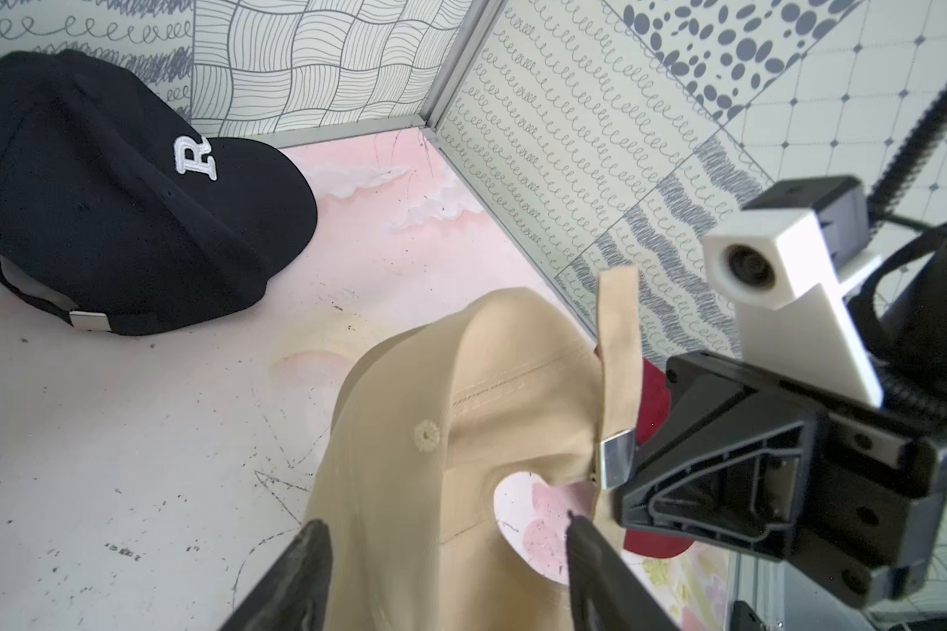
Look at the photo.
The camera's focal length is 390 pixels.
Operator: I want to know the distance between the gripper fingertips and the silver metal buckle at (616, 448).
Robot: About 8 cm
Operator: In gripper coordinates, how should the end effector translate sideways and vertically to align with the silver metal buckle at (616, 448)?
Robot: Right: 6 cm, down: 2 cm
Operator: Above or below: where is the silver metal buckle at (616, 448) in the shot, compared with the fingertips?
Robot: Above
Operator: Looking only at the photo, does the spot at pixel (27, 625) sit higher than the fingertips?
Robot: No
